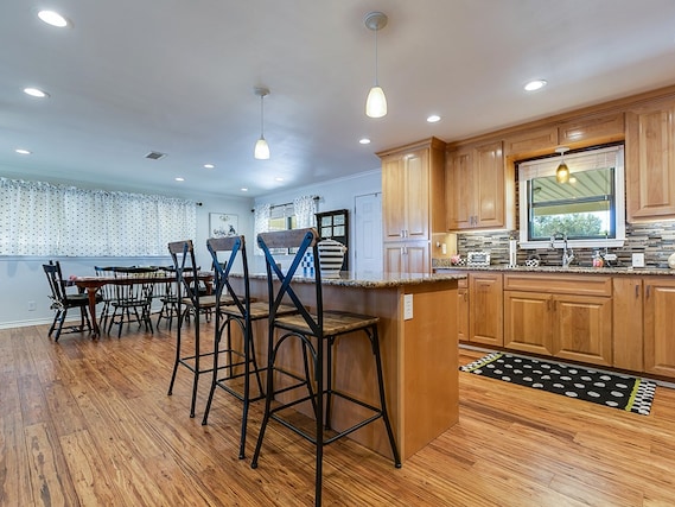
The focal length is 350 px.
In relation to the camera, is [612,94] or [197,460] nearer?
[197,460]

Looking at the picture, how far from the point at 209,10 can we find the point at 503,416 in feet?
9.66

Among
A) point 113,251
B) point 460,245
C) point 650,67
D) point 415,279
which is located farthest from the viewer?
point 113,251

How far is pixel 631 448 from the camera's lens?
182 cm

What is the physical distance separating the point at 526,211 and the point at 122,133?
4501 mm

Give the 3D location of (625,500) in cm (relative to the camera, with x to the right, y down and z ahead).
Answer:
(121, 103, 144)

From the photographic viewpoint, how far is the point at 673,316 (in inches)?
103

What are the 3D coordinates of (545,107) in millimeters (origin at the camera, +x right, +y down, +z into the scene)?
(1891, -1328, 3146)

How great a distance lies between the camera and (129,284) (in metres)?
4.77

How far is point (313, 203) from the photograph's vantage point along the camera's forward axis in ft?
21.2

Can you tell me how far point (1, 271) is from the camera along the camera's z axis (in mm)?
5152

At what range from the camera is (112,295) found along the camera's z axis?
580 cm

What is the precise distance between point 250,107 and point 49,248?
459 centimetres

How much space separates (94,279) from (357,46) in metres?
4.26

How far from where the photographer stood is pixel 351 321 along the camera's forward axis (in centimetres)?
169

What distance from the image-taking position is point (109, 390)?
2708mm

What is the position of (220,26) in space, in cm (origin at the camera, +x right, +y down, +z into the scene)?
(-68, -131, 203)

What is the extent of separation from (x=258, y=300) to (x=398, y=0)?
2067mm

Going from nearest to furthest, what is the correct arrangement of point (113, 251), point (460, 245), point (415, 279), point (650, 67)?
1. point (415, 279)
2. point (650, 67)
3. point (460, 245)
4. point (113, 251)

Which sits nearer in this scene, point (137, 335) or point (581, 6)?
point (581, 6)

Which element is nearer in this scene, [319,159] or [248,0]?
[248,0]

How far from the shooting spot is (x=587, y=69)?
250cm

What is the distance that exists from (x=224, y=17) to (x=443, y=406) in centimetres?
252
